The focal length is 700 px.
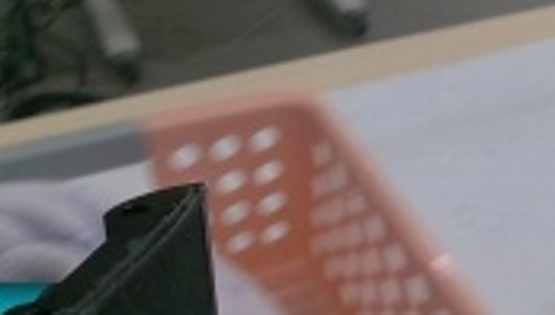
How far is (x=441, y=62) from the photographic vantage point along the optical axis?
1.580 feet

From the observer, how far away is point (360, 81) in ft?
1.532

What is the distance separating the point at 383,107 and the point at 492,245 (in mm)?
126

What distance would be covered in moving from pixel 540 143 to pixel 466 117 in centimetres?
4.7

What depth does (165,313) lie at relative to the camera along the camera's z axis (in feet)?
0.280

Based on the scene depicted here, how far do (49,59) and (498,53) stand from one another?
4.884 ft

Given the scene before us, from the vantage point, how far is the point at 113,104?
0.462 meters

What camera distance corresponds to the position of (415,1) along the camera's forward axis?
1982 mm

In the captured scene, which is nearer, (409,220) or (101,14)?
(409,220)

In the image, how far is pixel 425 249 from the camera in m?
0.206

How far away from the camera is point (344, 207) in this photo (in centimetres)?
25.8

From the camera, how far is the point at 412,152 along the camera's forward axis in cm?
37.9

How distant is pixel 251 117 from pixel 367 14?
5.363ft

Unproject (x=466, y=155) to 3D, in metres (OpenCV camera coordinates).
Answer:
(0.104, -0.001, 0.372)

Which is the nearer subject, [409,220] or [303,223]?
[409,220]

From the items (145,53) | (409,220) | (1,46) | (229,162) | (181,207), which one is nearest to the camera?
(181,207)

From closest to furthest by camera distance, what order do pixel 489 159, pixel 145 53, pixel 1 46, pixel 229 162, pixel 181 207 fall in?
1. pixel 181 207
2. pixel 229 162
3. pixel 489 159
4. pixel 1 46
5. pixel 145 53

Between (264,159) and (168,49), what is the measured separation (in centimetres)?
157.7

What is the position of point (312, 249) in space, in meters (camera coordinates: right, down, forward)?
(0.016, 0.040, 0.306)

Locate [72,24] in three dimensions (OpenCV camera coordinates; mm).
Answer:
(-507, -336, 1915)

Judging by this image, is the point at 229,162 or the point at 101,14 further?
the point at 101,14

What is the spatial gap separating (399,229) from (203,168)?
9.1 cm

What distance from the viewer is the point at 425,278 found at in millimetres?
206
